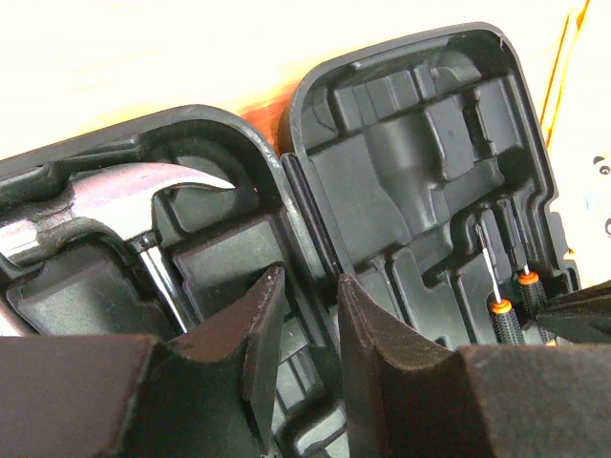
> Pixel (566, 281) is it farther from camera than pixel (396, 52)? (Y/N)
Y
> Where along the depth axis is pixel (102, 69), counting from the camera? (in cm) Roughly is fine. Reply in plain English.
It's roughly 14 cm from the lens.
> Of the two, pixel (352, 169) and pixel (63, 245), which is closest to the camera? Reply in plain English.
Should be pixel (63, 245).
> Pixel (298, 239) is how far from the camera? (in cm) Roughly is fine. Reply in plain English.
Approximately 14 cm.
> What's the distance from my viewpoint to pixel (266, 407)? (in cm) Roughly is fine. Reply in plain English.
The camera is 10 cm from pixel (266, 407).
> Could you work out the distance between pixel (102, 69) and pixel (298, 239)? (in cm) Roughly is fine. Reply in plain English.
That's roughly 10 cm.
> Between pixel (266, 407) and pixel (63, 245), how far is it? (in cm) Roughly is fine. Reply in plain English.
That's roughly 9 cm.
